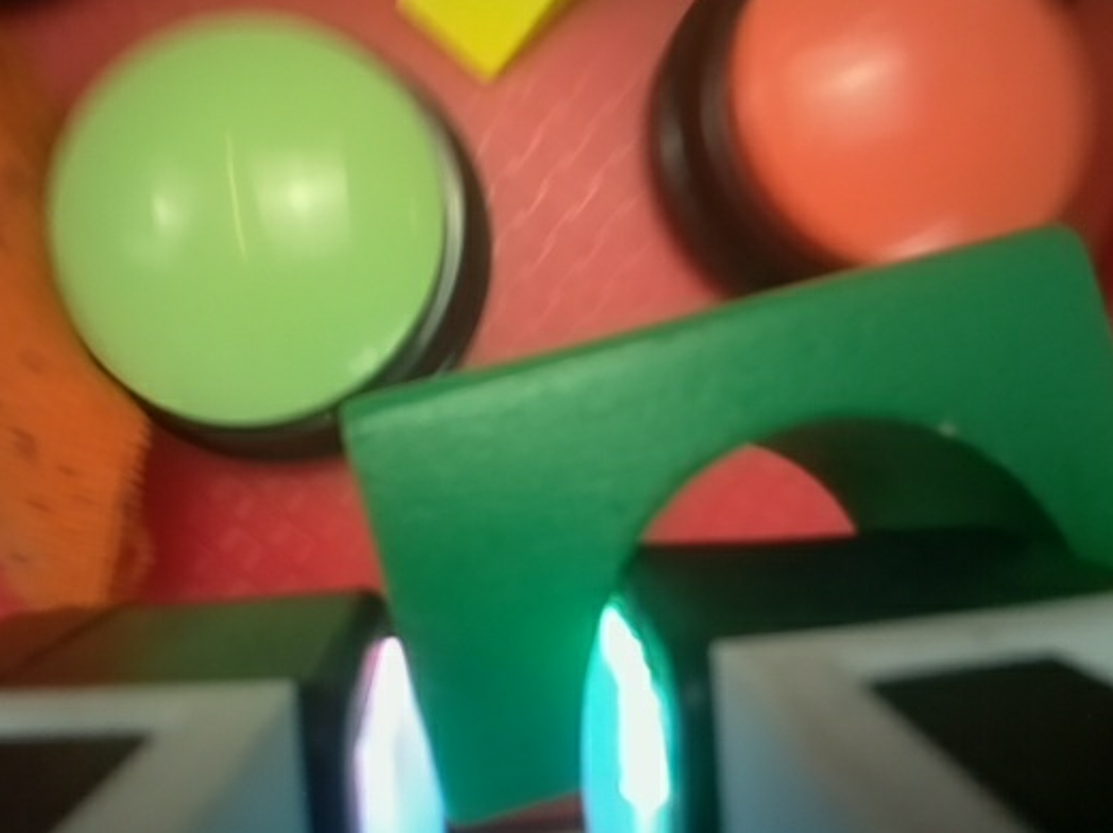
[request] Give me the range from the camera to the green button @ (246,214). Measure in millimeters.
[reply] 116 millimeters
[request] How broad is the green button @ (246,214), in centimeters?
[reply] 7.0 centimeters
